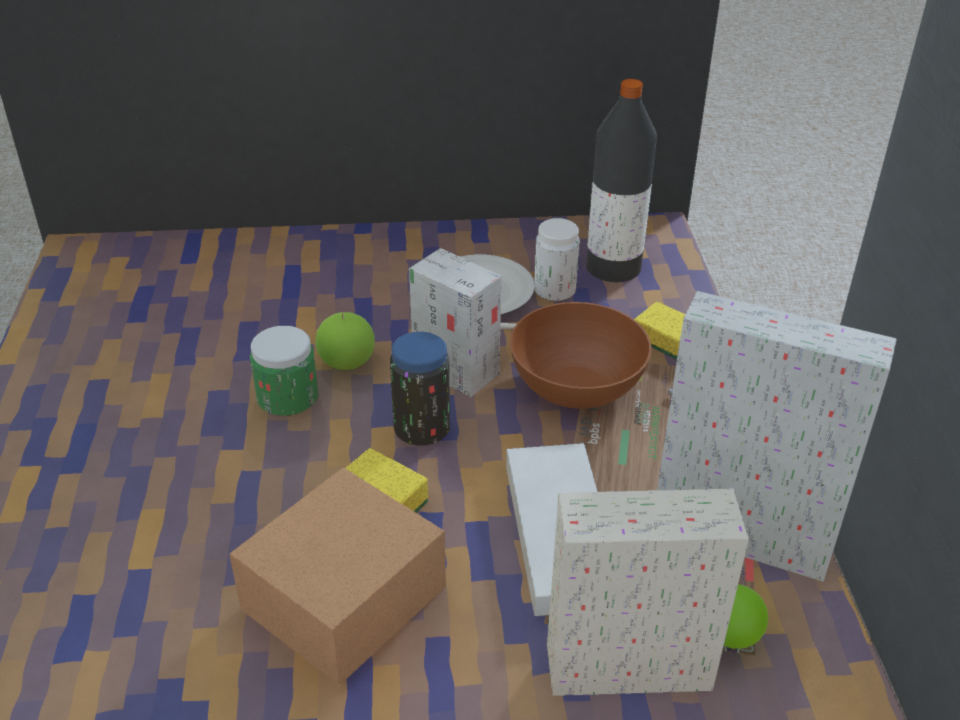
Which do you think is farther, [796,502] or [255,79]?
[255,79]

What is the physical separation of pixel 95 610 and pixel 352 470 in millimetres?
326

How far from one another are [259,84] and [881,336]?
3.351ft

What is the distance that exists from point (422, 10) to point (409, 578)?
0.88 meters

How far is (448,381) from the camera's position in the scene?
1.36 metres

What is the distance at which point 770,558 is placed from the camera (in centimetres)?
124.0

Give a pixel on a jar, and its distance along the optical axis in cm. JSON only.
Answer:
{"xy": [420, 388], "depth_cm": 133.3}

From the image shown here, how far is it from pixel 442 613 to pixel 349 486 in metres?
0.17

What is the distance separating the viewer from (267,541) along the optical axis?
1148mm

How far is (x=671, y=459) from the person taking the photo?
1.21 metres

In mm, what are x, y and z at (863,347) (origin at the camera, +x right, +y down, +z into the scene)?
(375, -12, 1060)

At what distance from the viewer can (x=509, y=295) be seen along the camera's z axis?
5.441 feet

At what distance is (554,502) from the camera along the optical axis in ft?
4.19

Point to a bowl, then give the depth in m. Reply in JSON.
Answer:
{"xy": [580, 353], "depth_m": 1.532}

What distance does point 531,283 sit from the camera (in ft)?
5.45

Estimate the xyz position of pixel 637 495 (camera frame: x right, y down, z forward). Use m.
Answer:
(0.147, 0.126, 1.010)

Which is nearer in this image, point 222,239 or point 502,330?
point 502,330

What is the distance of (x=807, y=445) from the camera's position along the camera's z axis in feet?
3.69

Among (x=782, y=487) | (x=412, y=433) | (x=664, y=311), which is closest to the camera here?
(x=782, y=487)
